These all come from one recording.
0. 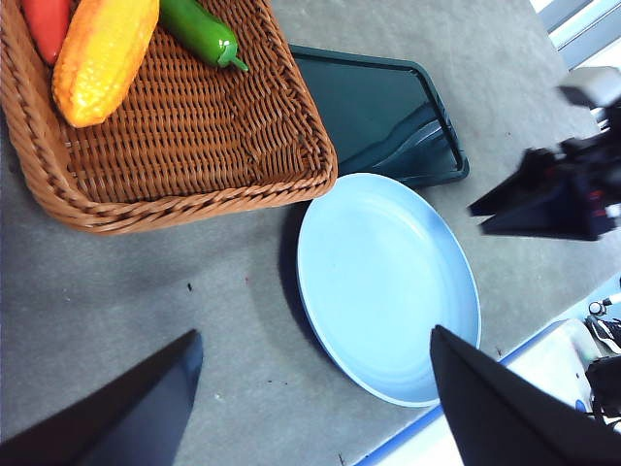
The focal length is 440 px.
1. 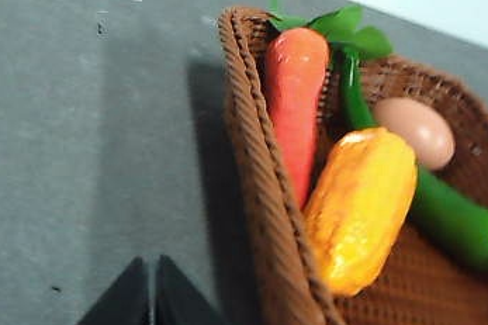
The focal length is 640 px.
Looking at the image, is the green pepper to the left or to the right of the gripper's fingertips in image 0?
left
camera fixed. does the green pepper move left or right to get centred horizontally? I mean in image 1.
left
